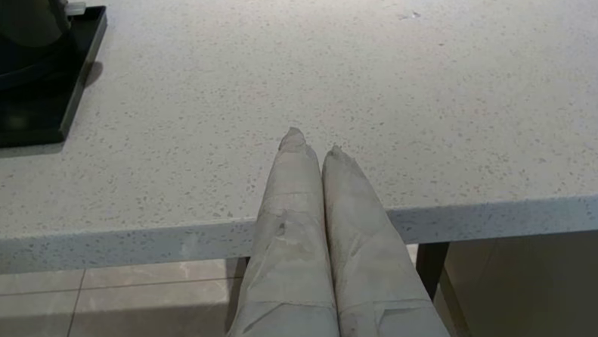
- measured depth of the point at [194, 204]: 330 millimetres
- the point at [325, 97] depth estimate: 427 millimetres
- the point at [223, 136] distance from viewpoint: 389 millimetres
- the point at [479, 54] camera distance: 479 millimetres
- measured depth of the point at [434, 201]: 328 millimetres
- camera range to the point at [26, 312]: 1261 millimetres
